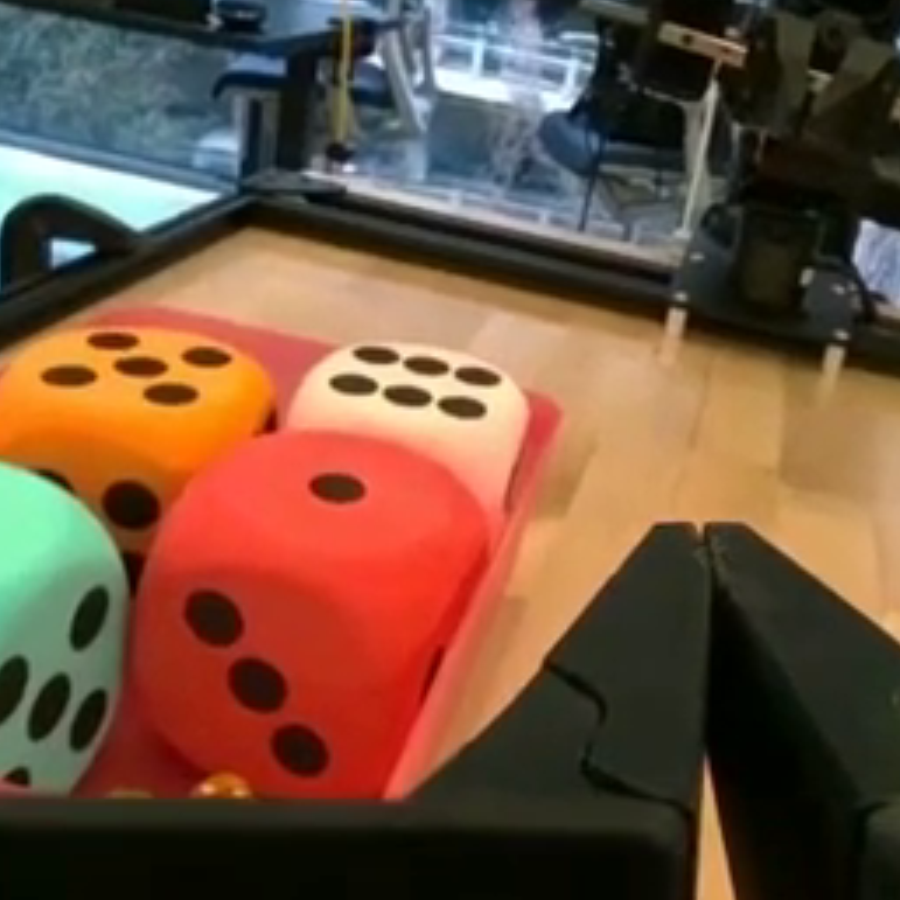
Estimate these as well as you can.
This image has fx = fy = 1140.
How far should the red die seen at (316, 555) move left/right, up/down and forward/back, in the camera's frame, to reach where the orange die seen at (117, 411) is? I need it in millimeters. Left 62 mm, then up 32 mm, then forward 37 mm.
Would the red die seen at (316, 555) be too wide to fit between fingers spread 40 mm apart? Yes.
